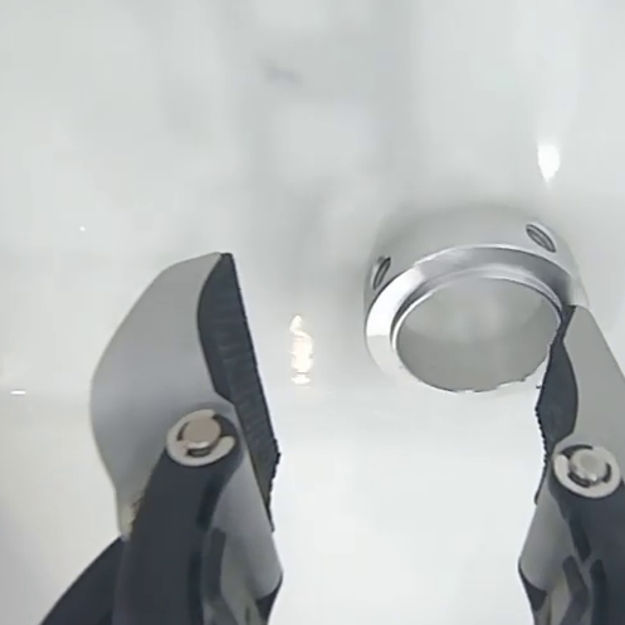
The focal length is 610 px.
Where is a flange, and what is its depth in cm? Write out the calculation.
Pixel: (468, 296)
Edge pixels: (365, 299), (582, 299)
Apparent span = 582 - 365 = 217 px
Real span ≈ 4.6 cm
Distance from the camera = focal length × real span / apparent span = 610 × 4.6 / 217 = 12.9 cm
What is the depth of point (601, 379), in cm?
10.8
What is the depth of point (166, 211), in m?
0.124
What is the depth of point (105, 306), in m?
0.142
